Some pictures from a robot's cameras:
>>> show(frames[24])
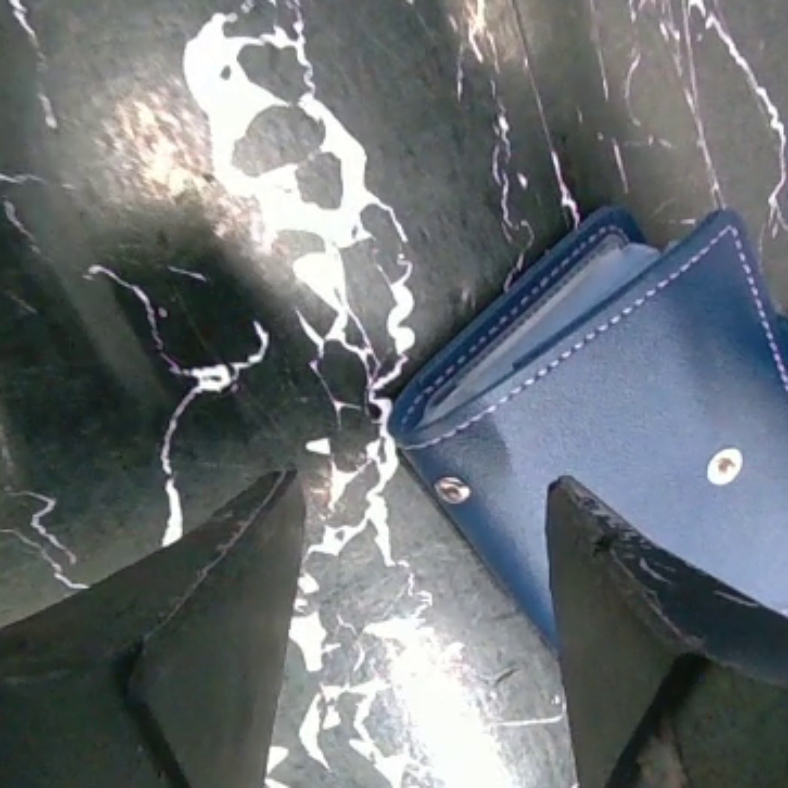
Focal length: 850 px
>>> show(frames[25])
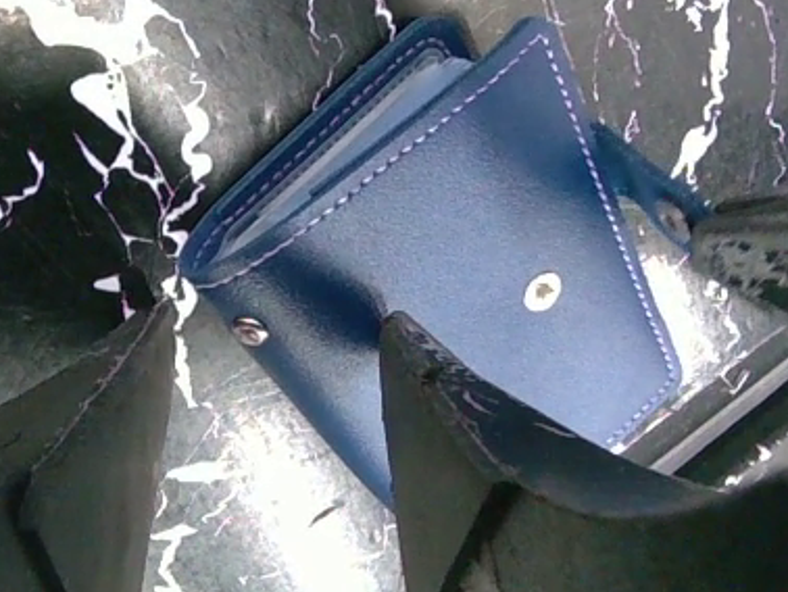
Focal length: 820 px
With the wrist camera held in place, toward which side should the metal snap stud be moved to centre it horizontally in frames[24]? Left.
